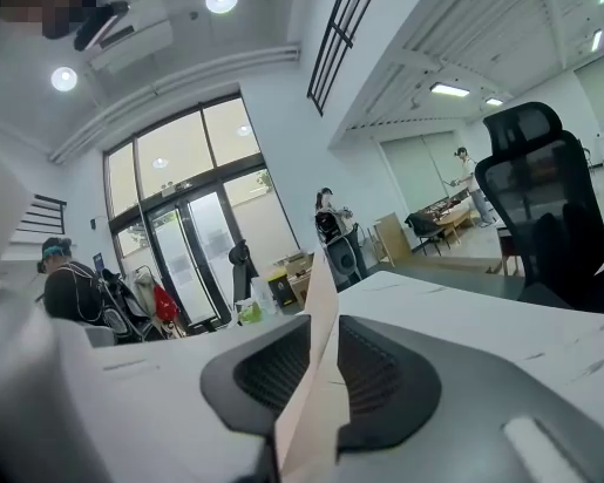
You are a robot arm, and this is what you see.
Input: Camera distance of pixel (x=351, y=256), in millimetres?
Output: 2013 mm from the camera.
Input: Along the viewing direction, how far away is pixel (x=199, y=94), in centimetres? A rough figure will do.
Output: The depth is 266 cm.
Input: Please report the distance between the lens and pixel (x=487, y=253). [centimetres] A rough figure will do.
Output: I'd say 160 cm.
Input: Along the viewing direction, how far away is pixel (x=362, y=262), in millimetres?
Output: It's roughly 2110 mm from the lens.
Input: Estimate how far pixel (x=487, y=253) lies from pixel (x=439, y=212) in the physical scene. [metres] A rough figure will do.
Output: About 1.63 m apart.
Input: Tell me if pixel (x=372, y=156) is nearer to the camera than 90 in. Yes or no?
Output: no
